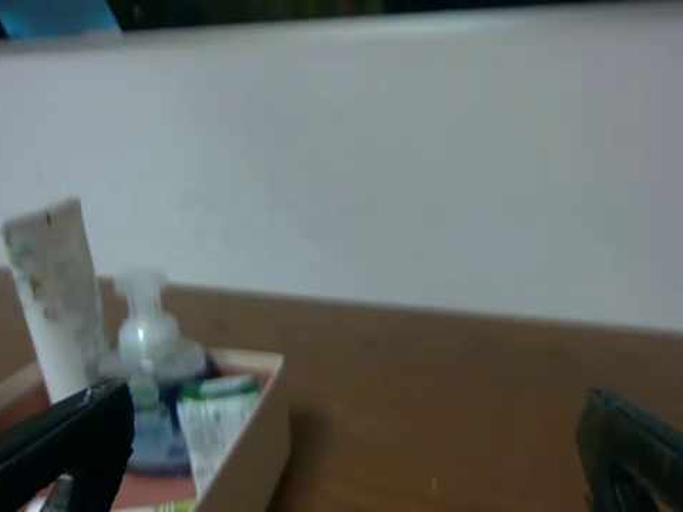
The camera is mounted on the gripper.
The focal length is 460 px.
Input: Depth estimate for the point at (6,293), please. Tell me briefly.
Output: Maybe 0.718 meters.
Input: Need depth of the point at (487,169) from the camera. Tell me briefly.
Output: Around 0.554 meters.
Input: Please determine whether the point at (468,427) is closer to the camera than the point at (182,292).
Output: yes
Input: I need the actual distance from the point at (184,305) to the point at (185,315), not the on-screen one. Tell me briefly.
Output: Roughly 0.034 meters in a straight line.
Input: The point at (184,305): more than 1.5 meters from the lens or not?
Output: no
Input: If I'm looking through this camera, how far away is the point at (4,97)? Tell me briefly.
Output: I'd estimate 0.721 meters.
